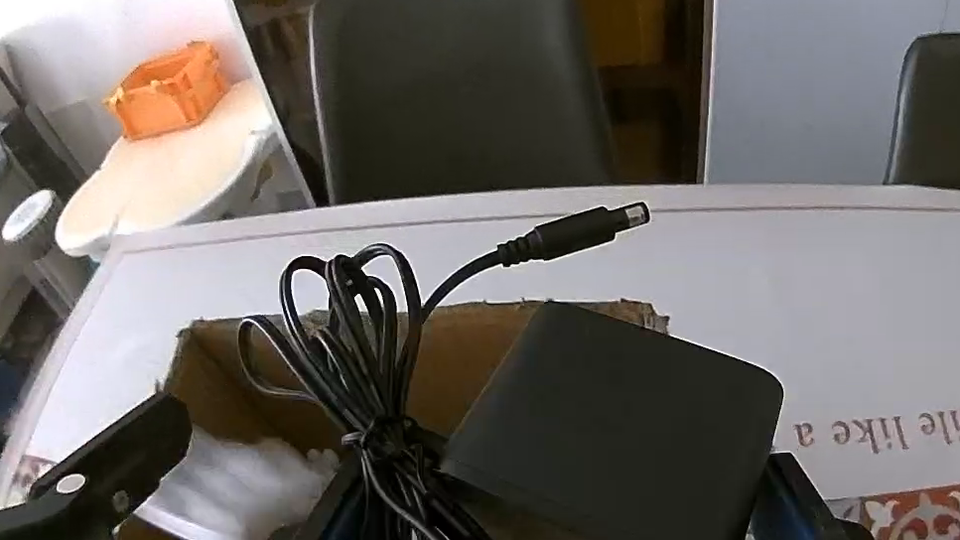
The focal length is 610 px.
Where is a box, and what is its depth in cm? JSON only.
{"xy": [469, 337], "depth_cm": 26.6}
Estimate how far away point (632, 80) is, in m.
1.117
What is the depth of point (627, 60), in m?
1.091
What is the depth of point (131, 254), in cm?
56.4
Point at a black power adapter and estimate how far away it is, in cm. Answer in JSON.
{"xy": [622, 436], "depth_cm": 10.0}
